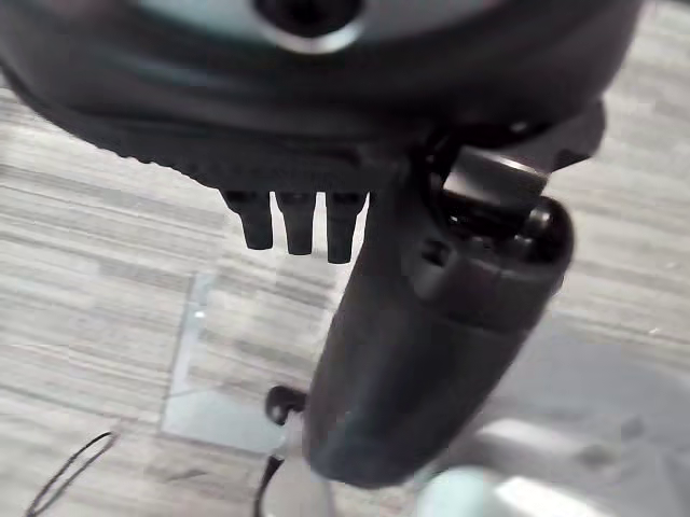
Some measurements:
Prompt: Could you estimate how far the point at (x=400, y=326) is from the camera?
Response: around 5.9 cm

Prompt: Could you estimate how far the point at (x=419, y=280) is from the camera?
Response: around 5.3 cm

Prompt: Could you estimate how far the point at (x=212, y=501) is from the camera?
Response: around 63.2 cm

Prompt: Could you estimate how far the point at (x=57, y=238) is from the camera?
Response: around 62.2 cm

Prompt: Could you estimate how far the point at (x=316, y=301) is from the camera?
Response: around 61.8 cm

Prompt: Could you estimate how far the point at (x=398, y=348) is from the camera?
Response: around 6.0 cm

